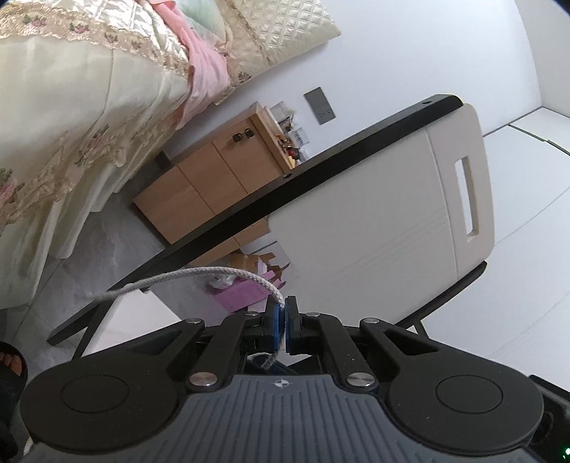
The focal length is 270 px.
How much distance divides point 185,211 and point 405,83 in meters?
1.210

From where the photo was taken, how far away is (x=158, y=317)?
0.320 metres

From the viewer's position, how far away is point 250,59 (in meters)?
0.887

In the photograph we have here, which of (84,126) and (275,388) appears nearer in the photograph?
(275,388)

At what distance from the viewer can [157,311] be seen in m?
0.323

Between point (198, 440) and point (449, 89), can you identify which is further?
point (449, 89)

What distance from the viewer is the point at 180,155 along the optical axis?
1.090 m

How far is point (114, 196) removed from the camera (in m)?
0.850

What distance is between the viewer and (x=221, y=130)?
0.896 meters

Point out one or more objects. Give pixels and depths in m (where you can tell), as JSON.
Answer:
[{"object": "grey shoelace", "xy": [202, 270]}, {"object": "wooden cabinet", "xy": [213, 167], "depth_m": 0.845}, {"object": "grey floor", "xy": [106, 249], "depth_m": 0.730}]

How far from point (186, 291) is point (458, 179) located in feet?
3.320

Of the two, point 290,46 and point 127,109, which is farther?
point 290,46

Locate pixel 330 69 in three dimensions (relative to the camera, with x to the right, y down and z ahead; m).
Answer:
(0.233, -0.791, 1.051)

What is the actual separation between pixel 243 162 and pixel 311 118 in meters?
0.543

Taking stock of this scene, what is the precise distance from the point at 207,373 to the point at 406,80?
4.839 feet

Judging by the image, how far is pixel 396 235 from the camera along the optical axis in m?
0.343

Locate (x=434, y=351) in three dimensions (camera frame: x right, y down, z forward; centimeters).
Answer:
(4.9, 3.6, 6.9)

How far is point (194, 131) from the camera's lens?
46.00 inches
